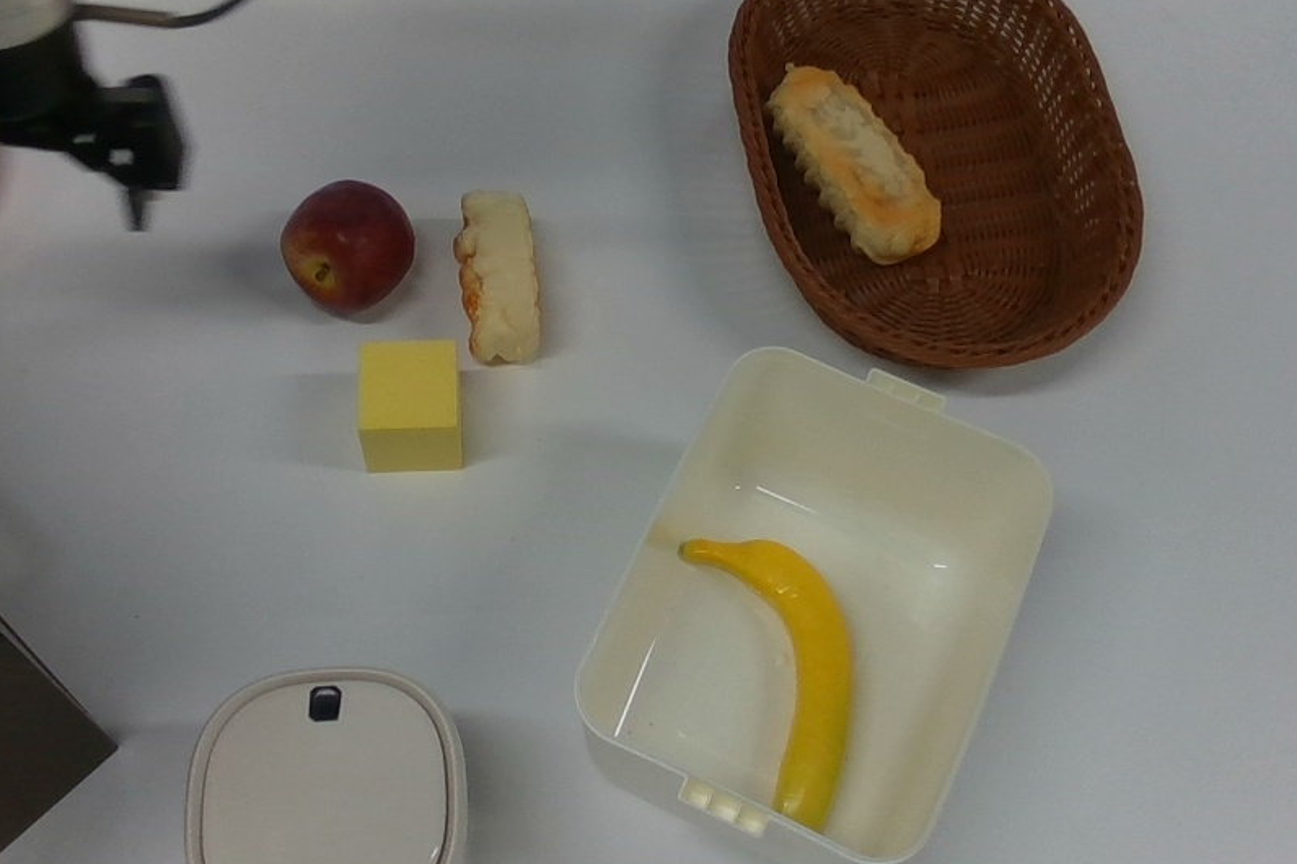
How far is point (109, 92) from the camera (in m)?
0.70
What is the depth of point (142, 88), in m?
0.70
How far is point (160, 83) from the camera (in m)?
0.70
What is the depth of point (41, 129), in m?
0.69
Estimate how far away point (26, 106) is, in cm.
65.8
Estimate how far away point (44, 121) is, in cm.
69.4
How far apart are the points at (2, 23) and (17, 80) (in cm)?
4.3
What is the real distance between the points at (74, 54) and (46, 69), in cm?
1.8
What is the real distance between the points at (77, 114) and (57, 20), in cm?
6.5
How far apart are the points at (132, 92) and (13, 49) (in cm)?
7.6
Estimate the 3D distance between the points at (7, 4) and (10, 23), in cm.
1.1
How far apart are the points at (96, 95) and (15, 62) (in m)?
0.07
